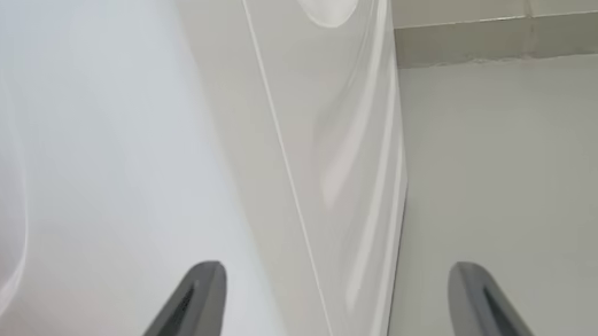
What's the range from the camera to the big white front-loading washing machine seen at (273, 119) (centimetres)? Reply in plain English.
Around 24.8cm.
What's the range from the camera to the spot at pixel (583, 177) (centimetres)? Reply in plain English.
Around 71.8cm.
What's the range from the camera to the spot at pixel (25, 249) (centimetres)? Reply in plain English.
Around 25.4cm.
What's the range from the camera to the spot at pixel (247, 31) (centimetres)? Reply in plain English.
Around 22.1cm.
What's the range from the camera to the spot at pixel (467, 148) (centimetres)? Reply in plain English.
Around 81.6cm.
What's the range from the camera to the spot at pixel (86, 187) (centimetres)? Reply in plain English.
Around 22.0cm.
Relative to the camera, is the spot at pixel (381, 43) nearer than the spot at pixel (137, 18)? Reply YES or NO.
NO
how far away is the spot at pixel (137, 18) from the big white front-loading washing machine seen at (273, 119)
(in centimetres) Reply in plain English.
Close to 8.7cm.
